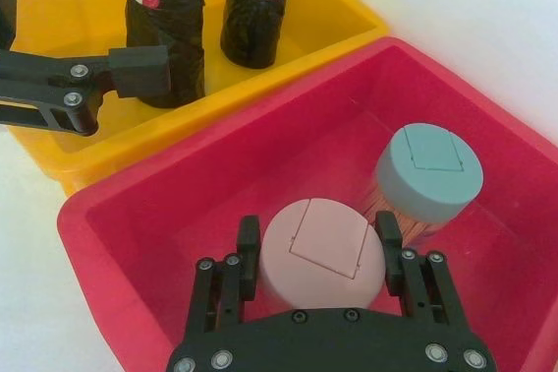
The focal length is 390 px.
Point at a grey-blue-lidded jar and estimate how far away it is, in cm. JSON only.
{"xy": [427, 174], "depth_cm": 17.7}
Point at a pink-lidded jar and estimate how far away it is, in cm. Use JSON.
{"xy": [319, 252], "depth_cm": 13.4}
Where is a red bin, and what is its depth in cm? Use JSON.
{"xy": [134, 233], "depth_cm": 18.8}
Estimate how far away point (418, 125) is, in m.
0.20
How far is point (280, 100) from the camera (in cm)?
21.1
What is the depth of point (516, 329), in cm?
18.1
